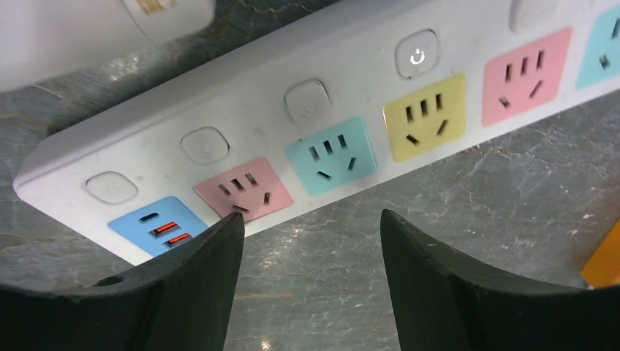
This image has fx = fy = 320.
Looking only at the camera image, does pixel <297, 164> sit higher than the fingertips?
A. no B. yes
B
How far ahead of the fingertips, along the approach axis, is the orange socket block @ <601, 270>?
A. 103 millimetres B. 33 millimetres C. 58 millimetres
C
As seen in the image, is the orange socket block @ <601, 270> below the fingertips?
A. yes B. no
A
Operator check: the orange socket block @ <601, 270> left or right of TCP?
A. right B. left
A
